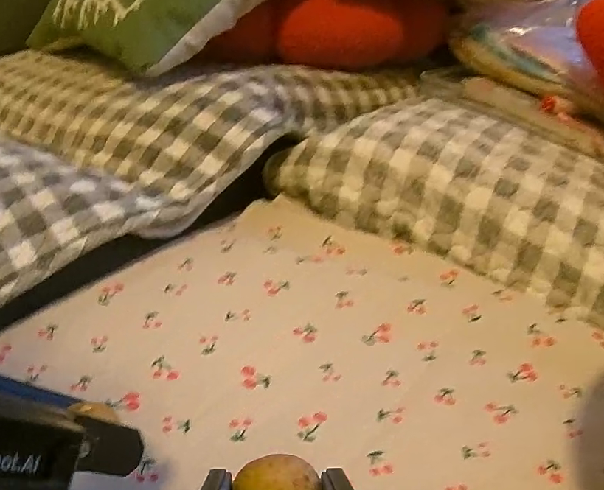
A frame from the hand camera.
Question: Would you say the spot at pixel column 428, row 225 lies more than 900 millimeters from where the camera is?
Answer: No

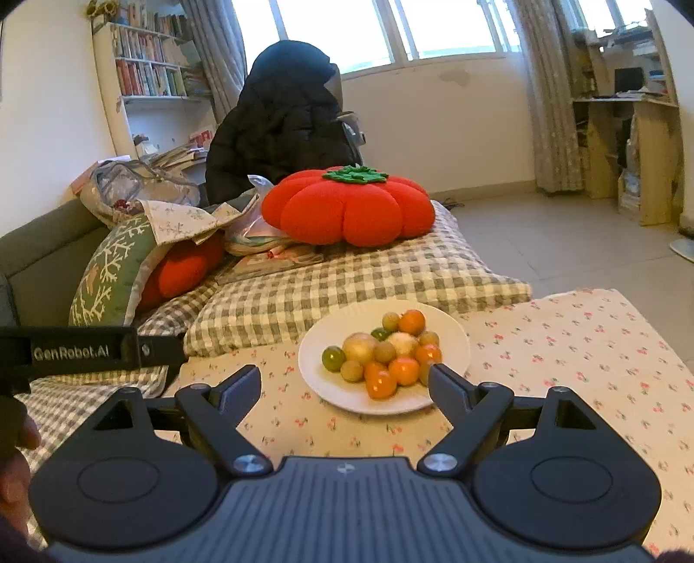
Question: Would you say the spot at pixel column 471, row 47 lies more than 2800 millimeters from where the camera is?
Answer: No

